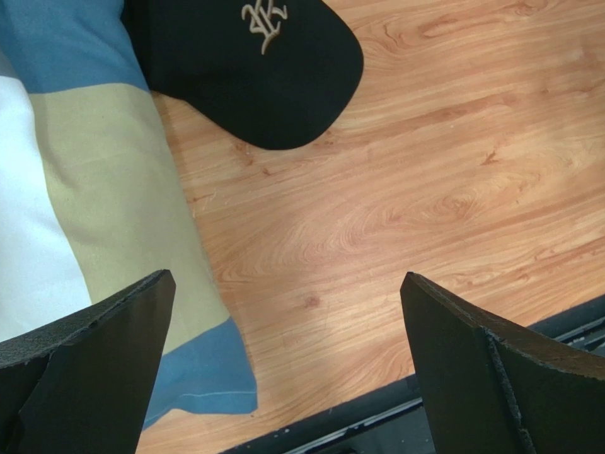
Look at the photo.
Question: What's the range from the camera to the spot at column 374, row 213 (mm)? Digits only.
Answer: 447

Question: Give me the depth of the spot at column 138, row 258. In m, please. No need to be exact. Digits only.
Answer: 0.27

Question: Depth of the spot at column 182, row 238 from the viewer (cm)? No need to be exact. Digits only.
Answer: 31

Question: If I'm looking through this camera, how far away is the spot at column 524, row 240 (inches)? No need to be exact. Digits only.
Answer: 19

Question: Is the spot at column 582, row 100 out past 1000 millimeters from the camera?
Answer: no

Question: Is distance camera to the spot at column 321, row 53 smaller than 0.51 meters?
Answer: yes

